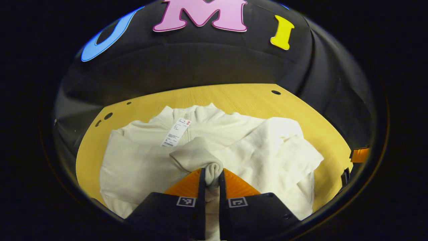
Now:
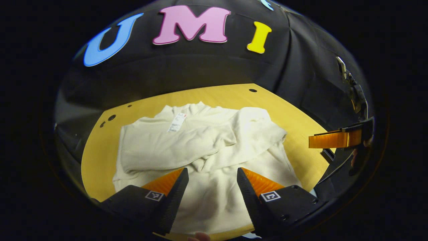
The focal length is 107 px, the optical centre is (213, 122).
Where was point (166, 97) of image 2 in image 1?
[170, 95]
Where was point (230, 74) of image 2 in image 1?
[250, 71]
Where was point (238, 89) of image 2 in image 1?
[259, 90]
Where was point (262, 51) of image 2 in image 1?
[287, 47]
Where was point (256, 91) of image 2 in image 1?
[279, 93]
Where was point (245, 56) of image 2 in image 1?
[268, 51]
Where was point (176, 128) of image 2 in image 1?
[173, 141]
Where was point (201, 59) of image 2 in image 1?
[215, 49]
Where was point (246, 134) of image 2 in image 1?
[275, 164]
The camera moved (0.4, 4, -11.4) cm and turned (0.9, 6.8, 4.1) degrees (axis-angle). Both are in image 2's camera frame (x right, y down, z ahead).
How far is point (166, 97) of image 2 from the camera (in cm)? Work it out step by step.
Same point in image 1: (170, 95)
Lens distortion: too large to triangulate
Estimated depth ≈ 53.2 cm
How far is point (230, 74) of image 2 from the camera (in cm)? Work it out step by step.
Same point in image 1: (250, 71)
Lens distortion: too large to triangulate
Estimated depth ≈ 60.6 cm
